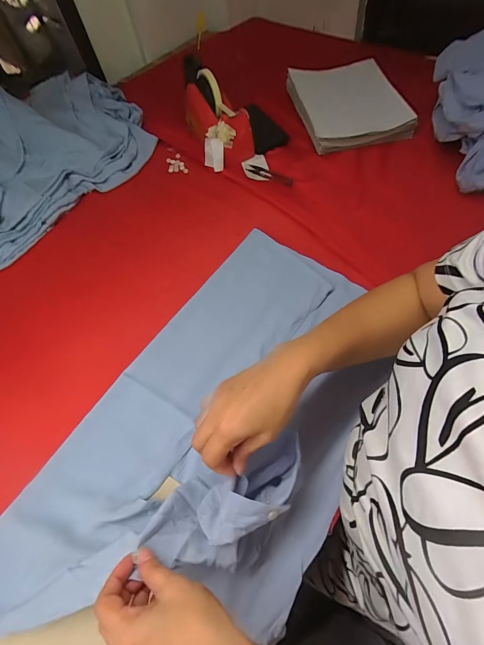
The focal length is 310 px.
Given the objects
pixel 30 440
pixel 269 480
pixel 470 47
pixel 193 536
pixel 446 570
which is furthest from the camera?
pixel 470 47

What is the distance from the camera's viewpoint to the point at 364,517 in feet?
0.897

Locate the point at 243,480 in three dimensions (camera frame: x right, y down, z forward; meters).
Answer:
(0.002, 0.158, 0.313)

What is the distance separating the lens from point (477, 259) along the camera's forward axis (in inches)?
10.36

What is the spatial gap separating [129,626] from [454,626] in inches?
8.70

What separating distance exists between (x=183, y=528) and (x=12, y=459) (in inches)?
11.76

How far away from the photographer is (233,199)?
62.2cm

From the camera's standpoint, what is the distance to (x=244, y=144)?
2.083 feet

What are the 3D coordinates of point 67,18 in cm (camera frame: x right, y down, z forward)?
(-48.2, -84.2, 87.1)

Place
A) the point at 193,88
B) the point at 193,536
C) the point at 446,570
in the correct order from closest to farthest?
the point at 446,570, the point at 193,536, the point at 193,88

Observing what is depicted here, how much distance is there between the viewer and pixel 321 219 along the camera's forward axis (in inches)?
23.14

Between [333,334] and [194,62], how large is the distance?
680 mm

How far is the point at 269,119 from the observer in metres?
0.709

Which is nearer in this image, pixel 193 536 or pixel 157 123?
pixel 193 536

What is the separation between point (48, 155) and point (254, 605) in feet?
2.807

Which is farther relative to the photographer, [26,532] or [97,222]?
[97,222]

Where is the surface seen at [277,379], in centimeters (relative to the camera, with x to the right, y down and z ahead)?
(3.1, 5.1, 28.1)

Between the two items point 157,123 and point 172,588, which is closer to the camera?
point 172,588

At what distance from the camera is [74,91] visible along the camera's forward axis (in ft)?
2.366

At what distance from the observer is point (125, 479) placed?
1.299ft

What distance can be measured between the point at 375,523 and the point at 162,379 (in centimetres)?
30.1

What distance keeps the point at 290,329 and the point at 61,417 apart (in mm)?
382

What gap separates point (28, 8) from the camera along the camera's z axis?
98.7 cm
